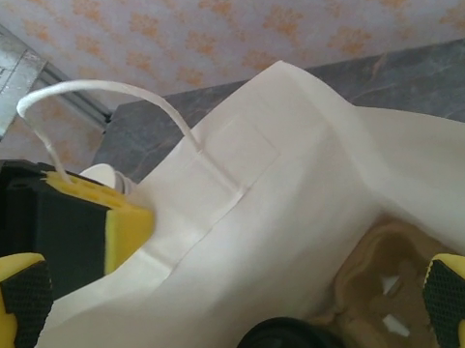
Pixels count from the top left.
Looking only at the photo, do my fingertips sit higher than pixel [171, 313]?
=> Yes.
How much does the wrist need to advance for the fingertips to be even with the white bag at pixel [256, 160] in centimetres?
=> Roughly 12.4 centimetres ahead of the tips.
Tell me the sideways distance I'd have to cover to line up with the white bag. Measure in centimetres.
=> Probably 1.2 centimetres right.
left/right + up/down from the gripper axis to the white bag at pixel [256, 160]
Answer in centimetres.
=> It's 1.2 centimetres right and 4.2 centimetres down in the gripper's frame.
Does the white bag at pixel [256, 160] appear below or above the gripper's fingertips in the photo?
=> The white bag at pixel [256, 160] appears above the gripper's fingertips in the photo.
